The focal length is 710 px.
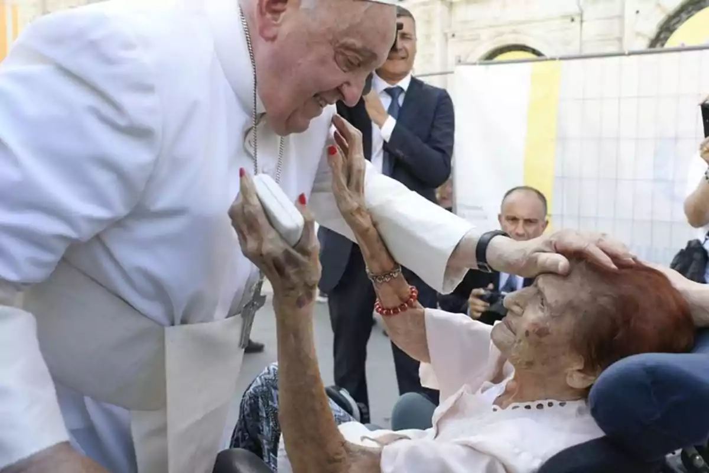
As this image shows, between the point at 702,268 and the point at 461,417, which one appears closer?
the point at 461,417

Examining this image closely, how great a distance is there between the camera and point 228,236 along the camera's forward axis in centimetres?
118

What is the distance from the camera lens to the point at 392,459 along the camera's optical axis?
127cm

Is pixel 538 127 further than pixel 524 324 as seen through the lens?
Yes

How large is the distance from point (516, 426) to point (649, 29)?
24.1ft

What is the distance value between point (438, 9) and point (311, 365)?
8420mm

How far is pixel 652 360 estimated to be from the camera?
3.52 feet

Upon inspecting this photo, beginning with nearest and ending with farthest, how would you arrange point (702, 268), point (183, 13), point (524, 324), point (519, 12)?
1. point (183, 13)
2. point (524, 324)
3. point (702, 268)
4. point (519, 12)

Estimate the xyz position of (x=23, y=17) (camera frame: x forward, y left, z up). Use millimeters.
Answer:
(4559, 2125, 1405)

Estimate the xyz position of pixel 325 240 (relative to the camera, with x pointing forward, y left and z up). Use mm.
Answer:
(2867, 116, -18)

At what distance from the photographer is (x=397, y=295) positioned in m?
1.80

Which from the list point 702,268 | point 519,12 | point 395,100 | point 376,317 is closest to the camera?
point 702,268

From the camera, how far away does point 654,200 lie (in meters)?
4.09

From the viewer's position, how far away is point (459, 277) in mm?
1570

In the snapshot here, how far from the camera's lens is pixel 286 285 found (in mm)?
1059

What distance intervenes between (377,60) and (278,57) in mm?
161

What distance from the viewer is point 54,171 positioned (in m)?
0.95

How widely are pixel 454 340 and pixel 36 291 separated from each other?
1006mm

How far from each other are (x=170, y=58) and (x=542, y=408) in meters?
0.93

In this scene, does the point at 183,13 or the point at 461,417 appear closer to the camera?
the point at 183,13

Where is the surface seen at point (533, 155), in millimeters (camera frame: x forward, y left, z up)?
(4410, -1113, 504)

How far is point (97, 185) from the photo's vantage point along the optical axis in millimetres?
983

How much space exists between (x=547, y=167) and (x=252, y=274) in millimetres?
3445
